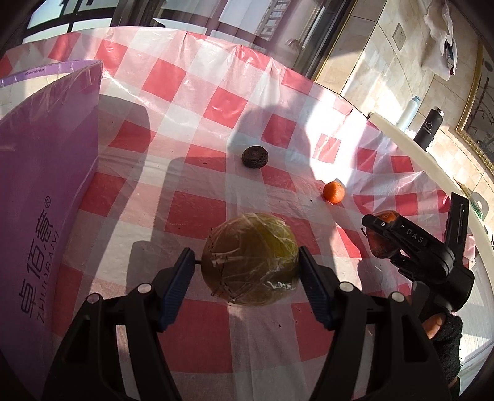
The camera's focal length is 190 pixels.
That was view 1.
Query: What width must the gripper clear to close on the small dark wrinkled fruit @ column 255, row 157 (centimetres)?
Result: 4.0
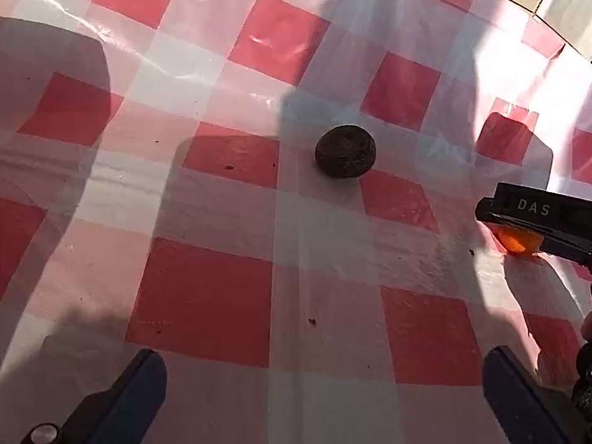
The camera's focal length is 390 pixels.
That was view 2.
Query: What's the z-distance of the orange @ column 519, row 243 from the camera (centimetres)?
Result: 26.4
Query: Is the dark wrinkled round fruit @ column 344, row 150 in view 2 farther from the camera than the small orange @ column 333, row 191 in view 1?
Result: no
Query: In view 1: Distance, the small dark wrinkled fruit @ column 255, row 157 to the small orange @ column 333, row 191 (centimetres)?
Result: 14.3
